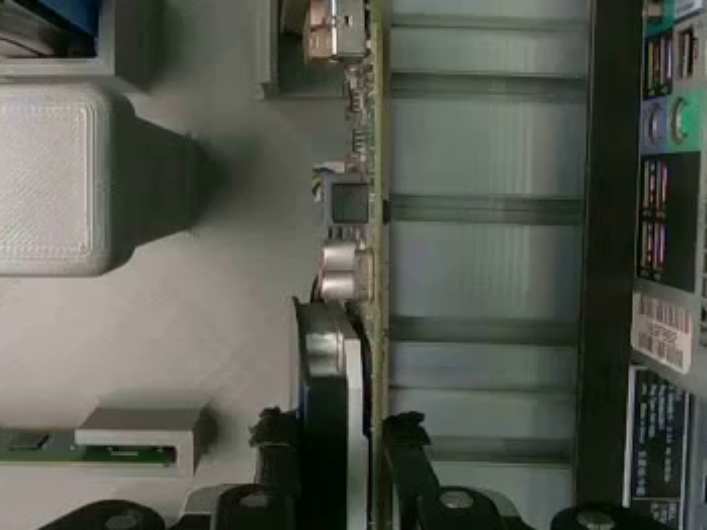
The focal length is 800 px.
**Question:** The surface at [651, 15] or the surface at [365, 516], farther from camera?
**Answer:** the surface at [651, 15]

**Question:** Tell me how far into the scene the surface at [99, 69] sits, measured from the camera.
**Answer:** 0.209 meters

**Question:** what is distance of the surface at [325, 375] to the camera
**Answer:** 0.148 meters

